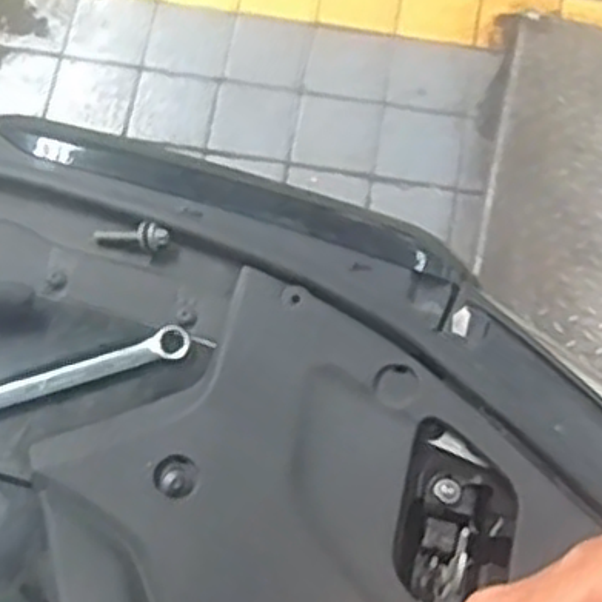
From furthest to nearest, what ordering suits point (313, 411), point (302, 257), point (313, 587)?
point (302, 257)
point (313, 411)
point (313, 587)

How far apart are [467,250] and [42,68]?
2.909ft

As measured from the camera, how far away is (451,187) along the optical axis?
1.79 metres

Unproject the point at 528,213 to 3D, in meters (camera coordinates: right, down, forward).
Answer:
(0.382, -0.145, 1.661)

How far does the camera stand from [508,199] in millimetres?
1661

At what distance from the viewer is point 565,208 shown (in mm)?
1673

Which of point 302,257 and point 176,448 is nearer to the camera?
point 176,448

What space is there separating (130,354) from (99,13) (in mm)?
1415

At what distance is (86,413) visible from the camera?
0.67m

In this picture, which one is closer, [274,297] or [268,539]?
[268,539]

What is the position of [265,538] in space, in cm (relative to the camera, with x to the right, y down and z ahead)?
(-2.3, 15.4, 61.8)

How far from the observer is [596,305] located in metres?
1.55

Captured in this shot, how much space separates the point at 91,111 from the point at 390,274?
4.033 ft

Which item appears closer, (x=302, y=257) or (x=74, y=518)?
(x=74, y=518)

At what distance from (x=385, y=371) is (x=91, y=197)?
0.869 feet

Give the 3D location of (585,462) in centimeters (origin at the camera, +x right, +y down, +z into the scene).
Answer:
(19.8, 11.3, 67.3)

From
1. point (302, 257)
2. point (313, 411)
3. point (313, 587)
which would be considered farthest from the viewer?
point (302, 257)

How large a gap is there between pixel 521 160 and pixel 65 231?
1142mm

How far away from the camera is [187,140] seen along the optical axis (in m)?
1.78

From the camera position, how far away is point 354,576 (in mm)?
605

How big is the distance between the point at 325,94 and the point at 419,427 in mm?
1291

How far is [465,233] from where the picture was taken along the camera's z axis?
1.71 meters

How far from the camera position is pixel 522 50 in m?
1.88
